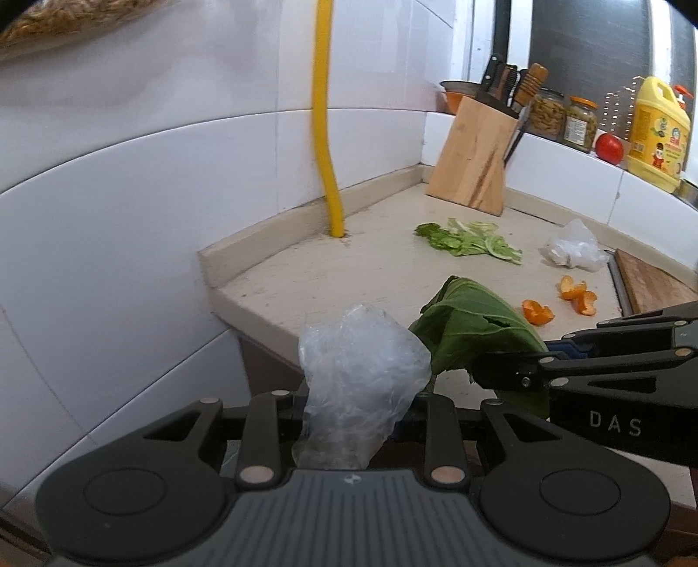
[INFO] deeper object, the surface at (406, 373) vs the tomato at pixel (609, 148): tomato at pixel (609, 148)
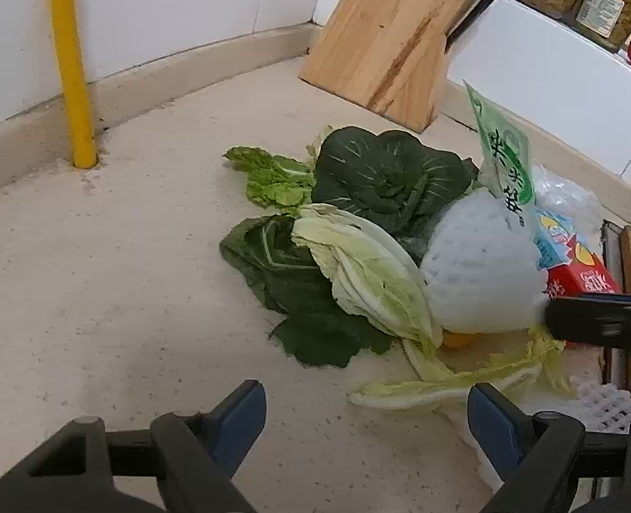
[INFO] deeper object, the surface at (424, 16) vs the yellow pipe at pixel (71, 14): surface at (424, 16)
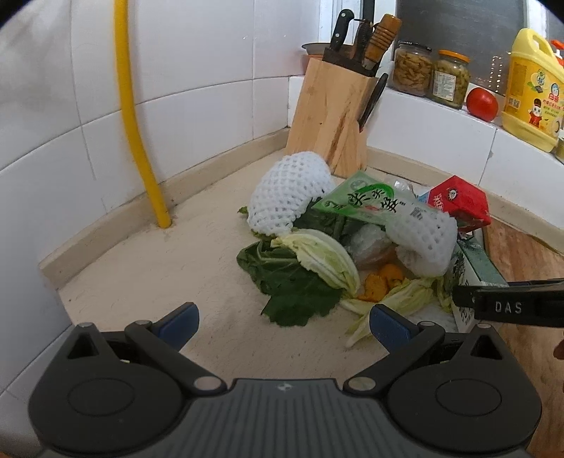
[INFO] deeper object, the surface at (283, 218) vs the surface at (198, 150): surface at (198, 150)
